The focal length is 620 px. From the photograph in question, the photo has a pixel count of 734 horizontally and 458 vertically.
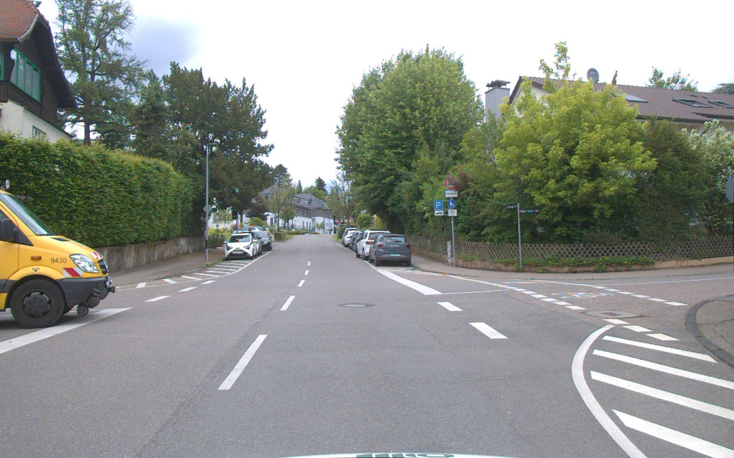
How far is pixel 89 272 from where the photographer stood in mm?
10314

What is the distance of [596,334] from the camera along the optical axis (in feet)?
28.9

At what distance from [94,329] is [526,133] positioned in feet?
60.8

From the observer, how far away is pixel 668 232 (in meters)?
23.8

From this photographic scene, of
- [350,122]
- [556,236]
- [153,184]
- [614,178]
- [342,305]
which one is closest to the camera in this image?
[342,305]

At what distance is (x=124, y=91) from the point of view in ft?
148

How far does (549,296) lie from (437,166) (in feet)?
78.0

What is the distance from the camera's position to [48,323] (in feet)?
32.8

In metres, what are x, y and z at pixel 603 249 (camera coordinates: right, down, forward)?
(8.91, 0.88, 23.82)

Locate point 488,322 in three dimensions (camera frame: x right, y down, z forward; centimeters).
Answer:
(188, 151, 1003)

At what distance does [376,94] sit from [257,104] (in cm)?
875

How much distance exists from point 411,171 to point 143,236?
869 inches

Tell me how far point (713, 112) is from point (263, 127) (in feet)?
92.0

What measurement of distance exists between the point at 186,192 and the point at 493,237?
1817 centimetres

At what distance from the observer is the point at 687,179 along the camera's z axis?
2360cm

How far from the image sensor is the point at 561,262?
79.1 ft

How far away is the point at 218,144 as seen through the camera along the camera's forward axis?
41.7 metres

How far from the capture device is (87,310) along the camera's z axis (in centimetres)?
1032

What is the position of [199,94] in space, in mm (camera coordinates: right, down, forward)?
(-11163, -8063, 39766)

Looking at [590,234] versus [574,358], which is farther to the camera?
[590,234]

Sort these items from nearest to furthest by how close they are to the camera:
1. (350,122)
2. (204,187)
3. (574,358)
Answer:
(574,358) < (204,187) < (350,122)

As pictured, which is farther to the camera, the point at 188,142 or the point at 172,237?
the point at 188,142

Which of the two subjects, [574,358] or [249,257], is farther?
[249,257]
